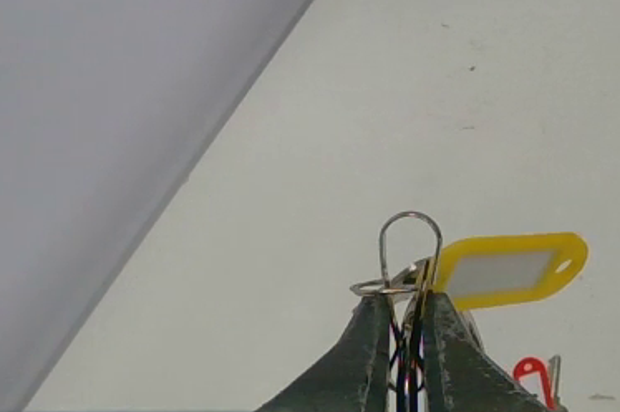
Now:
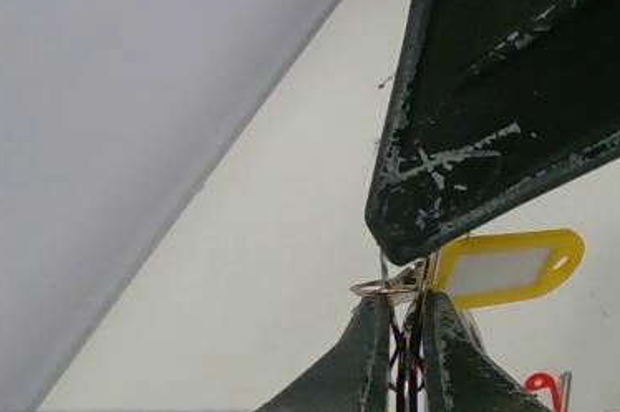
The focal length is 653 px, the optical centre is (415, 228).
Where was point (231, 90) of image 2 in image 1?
[216, 81]
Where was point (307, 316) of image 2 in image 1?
[297, 306]
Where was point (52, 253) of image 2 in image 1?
[39, 250]
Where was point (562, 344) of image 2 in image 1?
[552, 328]
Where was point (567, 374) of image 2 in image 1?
[557, 358]
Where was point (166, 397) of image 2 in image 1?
[158, 391]
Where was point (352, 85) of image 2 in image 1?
[337, 73]
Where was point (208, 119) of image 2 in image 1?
[193, 111]
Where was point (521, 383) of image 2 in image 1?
on the gripper
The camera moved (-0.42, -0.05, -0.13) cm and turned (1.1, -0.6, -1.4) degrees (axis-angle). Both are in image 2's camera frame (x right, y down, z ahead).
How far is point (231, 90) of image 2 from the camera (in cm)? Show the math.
Same point in image 1: (216, 81)
Lens distortion: small
With the camera's turn undone = (216, 81) rotated by (-1.1, 0.6, 1.4) degrees = (228, 90)
Shift in x = 228 - 231 = -3 px, too small to triangulate
Estimated depth: about 73.1 cm
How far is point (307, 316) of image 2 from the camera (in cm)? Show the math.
Same point in image 1: (297, 306)
Lens distortion: small
With the camera's turn undone = (297, 306) rotated by (-1.1, 0.6, 1.4) degrees = (302, 316)
Shift in x = 302 - 307 = -5 px, too small to triangulate
Estimated depth: about 53.2 cm
